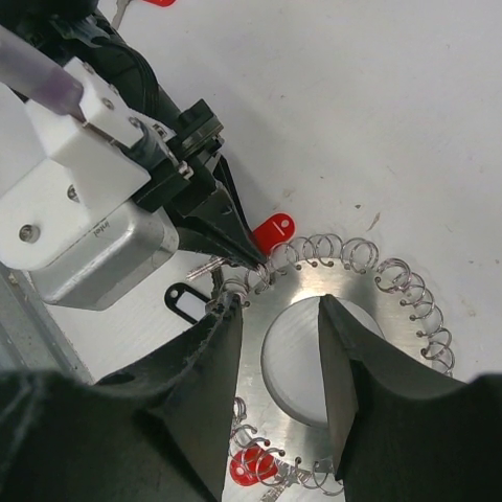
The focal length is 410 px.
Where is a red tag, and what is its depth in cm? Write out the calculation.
Pixel: (278, 229)
Edge pixels: (266, 221), (282, 242)
Size in pixels = sqrt((282 - 266)^2 + (242 - 221)^2) = 26 px
Actual size: about 2.0 cm
Depth = focal length * actual size / size in pixels = 410 * 2.0 / 26 = 31.5 cm
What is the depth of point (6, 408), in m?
0.032
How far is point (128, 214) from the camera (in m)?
0.116
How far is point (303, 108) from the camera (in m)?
0.320
